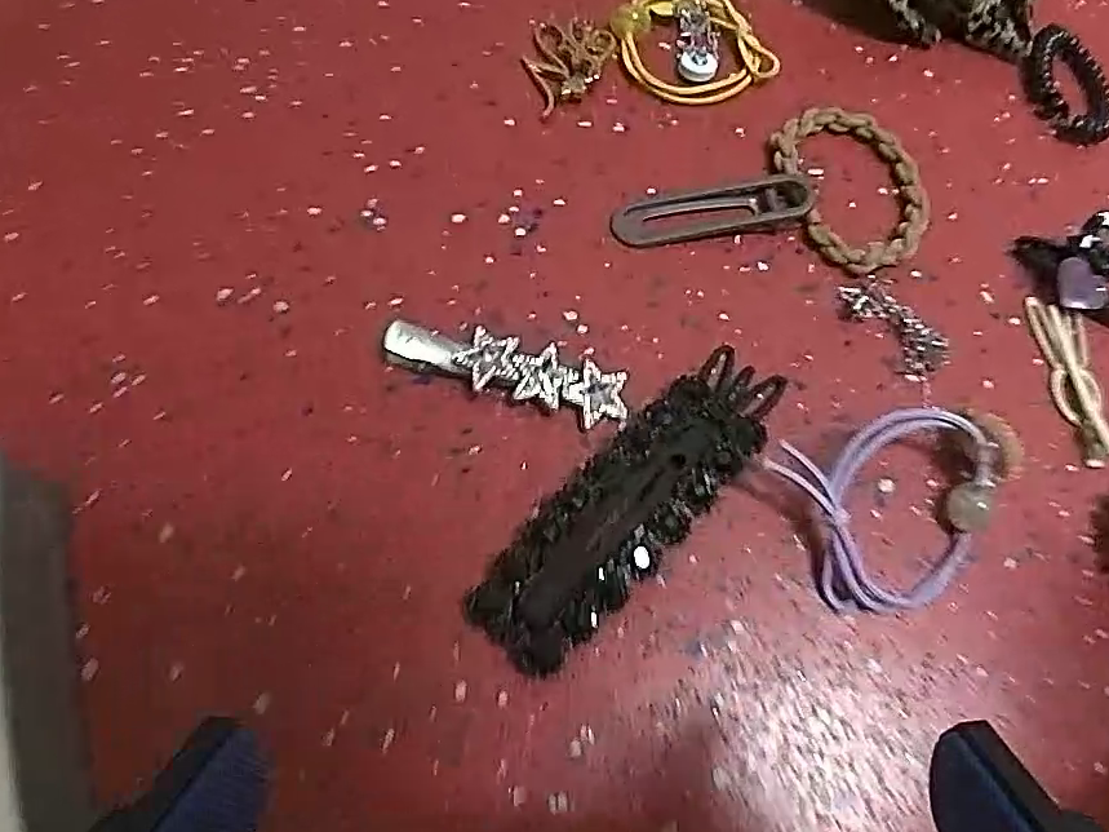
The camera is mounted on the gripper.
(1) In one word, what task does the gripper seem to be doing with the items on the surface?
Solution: Sorting
(2) What's the z-distance of the silver star clip at (532, 375) from the camera? Answer in millimeters. No need to be exact. Number only.
Solution: 197
(3) distance camera the black beaded clip at (626, 525)
Answer in millimeters. No need to be exact. Number only.
Solution: 185
(4) Let's figure out how wide the black beaded clip at (626, 525) is. Answer in millimeters. No need to be exact. Number only.
Solution: 29
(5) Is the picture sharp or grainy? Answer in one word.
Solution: Grainy
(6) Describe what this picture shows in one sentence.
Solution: Hair clips, hair ties and other small accessories are scattered on a red speckled surface, with two dark gripper tips at the bottom of the view.
(7) How much does the black beaded clip at (626, 525) measure along its longest side? Answer in millimeters. No need to be exact. Number only.
Solution: 95
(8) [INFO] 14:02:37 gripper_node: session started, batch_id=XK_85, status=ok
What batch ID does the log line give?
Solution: XK_85
